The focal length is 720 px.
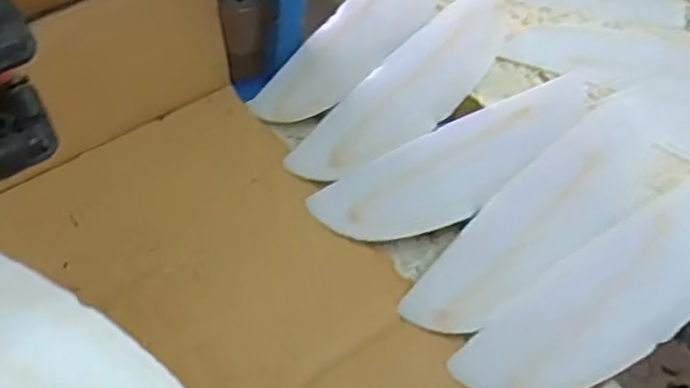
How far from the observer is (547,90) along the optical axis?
58.3cm

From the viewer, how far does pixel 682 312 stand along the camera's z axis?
1.707 ft

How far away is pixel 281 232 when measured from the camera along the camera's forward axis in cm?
57.1

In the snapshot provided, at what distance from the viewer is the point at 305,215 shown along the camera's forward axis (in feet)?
1.899

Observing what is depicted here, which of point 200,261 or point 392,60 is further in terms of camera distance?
point 392,60

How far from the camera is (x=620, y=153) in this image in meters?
0.553

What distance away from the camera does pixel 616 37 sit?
0.643m

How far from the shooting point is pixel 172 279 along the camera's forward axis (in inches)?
20.99

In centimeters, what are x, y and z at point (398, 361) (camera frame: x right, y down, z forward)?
(3.3, 11.3, 51.8)

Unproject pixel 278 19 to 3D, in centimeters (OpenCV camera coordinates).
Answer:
(-5.7, -14.8, 60.0)

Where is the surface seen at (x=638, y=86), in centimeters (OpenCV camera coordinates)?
(22.2, -8.6, 59.7)

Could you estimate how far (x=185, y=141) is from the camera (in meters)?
0.607

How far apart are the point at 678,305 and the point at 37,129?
1.479 ft

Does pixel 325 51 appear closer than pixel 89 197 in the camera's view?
No

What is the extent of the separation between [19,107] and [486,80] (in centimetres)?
45.4

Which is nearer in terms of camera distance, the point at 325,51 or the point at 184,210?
the point at 184,210

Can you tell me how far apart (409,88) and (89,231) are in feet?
0.920

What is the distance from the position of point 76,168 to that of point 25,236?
0.079 metres

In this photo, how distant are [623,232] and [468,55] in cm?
17.5

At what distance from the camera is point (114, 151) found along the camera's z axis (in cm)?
59.0

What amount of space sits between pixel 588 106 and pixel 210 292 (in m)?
0.316
